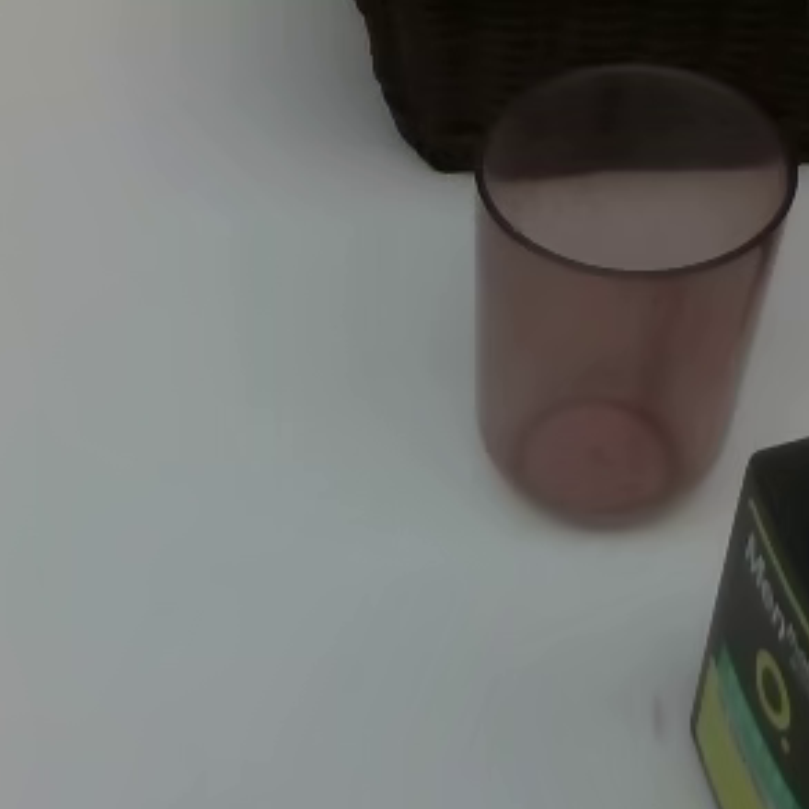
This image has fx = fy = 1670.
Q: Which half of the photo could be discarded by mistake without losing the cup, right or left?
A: Left
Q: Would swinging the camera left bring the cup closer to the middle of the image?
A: No
